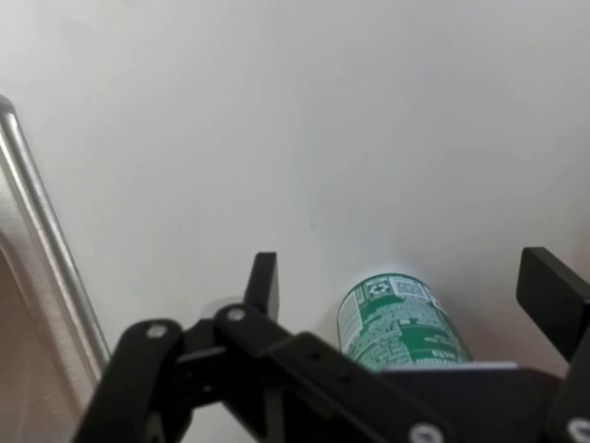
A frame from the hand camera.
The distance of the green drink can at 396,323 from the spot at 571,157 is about 5.0 inches.
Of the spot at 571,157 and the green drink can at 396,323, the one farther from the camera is the spot at 571,157.
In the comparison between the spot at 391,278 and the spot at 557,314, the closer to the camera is the spot at 557,314.
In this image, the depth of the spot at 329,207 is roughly 9.1 inches.
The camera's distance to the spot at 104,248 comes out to 9.5 inches.
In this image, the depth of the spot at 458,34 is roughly 8.1 inches.
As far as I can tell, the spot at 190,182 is 9.0 inches from the camera.
